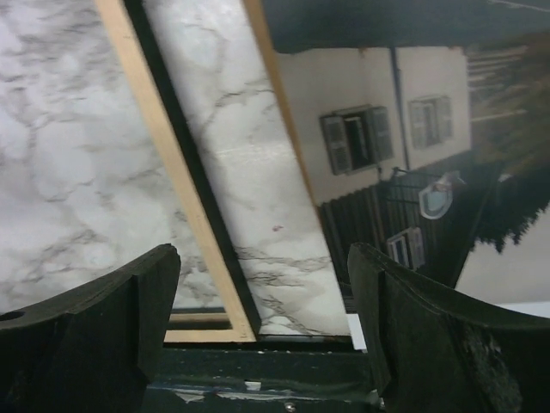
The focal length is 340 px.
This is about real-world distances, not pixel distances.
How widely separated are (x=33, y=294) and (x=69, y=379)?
330 mm

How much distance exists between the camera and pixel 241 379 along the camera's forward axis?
0.336m

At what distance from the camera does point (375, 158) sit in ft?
0.624

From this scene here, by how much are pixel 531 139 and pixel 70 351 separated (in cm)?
21.0

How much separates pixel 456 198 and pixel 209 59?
16.0 cm

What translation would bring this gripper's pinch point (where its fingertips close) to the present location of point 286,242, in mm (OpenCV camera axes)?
(13, 4, 87)

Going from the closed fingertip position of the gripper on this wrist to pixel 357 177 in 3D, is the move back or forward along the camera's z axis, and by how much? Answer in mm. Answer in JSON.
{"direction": "forward", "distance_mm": 49}

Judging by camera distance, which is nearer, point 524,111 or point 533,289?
point 524,111

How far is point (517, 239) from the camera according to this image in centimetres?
19.7

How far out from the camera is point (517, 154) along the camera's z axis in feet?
0.570

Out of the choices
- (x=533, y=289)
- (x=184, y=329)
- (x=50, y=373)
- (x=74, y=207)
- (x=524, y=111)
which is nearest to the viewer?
(x=50, y=373)

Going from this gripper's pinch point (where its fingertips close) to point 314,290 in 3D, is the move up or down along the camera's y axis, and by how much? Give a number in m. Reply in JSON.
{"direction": "down", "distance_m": 0.042}

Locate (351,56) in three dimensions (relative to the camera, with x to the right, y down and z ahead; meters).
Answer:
(0.037, -0.076, 0.167)

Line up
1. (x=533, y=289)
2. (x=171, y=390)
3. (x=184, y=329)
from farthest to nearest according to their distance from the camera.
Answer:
(x=171, y=390)
(x=184, y=329)
(x=533, y=289)

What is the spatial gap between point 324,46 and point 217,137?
0.081 m

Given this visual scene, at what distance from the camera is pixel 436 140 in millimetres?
179

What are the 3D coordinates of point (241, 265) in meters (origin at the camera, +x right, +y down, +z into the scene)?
(-0.027, 0.043, 0.256)

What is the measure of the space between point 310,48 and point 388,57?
39 millimetres

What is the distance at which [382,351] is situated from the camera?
0.110m

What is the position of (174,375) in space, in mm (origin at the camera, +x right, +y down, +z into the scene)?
(-110, 178, 357)

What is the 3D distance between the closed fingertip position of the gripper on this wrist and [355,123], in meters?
0.088

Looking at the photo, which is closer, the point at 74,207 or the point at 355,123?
the point at 355,123

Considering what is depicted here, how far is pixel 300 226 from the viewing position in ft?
0.747

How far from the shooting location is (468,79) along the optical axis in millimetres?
162

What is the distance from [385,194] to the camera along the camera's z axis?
20.0 cm

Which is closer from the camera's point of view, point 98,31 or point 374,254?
point 374,254

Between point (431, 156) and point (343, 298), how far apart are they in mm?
122
